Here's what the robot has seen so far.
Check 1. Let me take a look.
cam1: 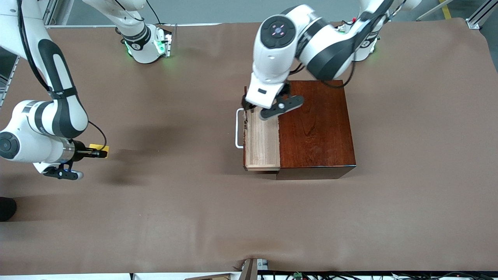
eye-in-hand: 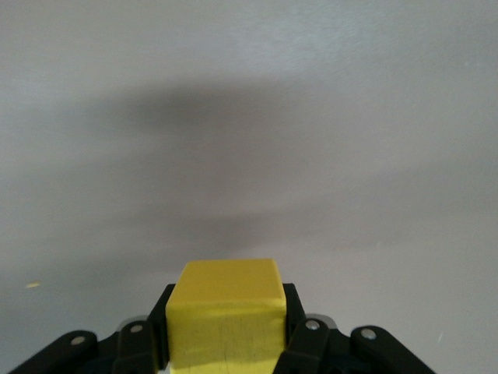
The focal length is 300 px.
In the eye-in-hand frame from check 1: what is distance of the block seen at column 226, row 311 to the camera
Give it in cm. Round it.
~12 cm
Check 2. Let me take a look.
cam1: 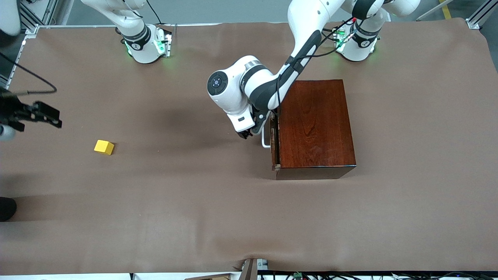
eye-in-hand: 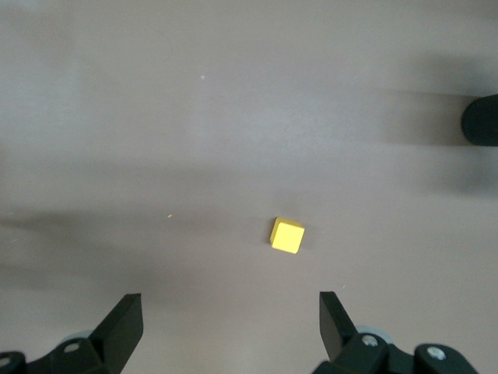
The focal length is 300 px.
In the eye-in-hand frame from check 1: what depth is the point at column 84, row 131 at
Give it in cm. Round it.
~23 cm
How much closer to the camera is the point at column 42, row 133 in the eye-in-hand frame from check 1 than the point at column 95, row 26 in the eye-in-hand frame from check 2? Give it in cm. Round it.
32 cm
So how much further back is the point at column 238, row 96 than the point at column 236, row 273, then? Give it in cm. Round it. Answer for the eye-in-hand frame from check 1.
~7 cm
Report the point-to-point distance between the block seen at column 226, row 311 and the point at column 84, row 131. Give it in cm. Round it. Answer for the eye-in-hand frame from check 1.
~18 cm
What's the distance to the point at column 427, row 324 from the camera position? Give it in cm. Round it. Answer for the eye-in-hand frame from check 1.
~28 cm
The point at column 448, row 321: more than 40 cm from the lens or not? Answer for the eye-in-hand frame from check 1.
no
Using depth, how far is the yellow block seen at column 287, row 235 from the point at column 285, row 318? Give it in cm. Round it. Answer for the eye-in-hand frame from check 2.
~21 cm
